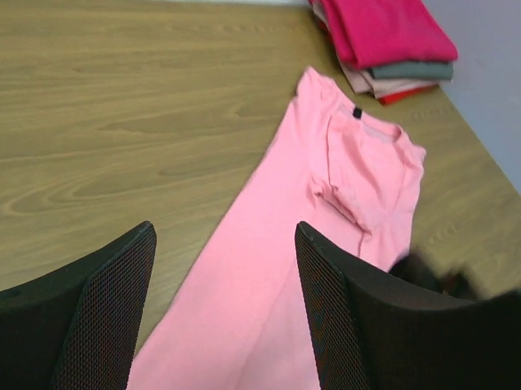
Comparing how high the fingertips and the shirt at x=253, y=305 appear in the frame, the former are higher.
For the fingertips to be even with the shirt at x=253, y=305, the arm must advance 2.4 in.
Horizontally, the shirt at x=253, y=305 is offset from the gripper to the right.
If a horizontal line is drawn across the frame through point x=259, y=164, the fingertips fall below it.
